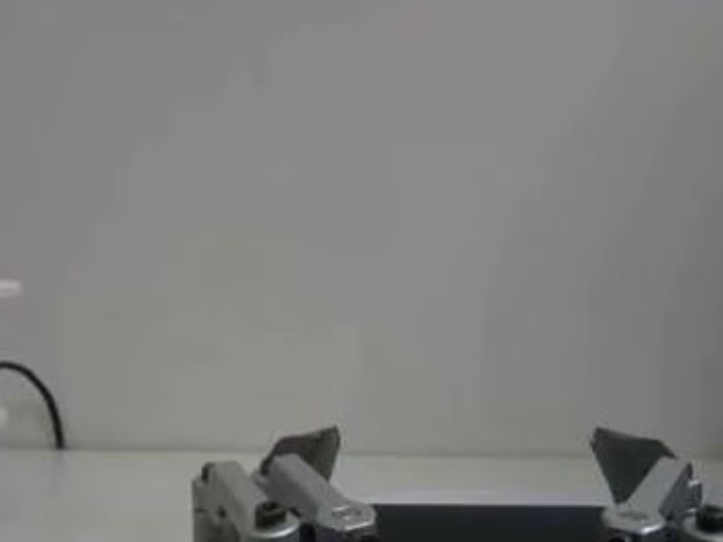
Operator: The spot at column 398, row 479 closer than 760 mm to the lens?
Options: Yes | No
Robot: Yes
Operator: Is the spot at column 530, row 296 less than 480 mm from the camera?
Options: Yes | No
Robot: No
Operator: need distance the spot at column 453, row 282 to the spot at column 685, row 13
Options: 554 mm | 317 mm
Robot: 317 mm
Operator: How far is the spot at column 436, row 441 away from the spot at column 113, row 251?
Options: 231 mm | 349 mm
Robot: 349 mm
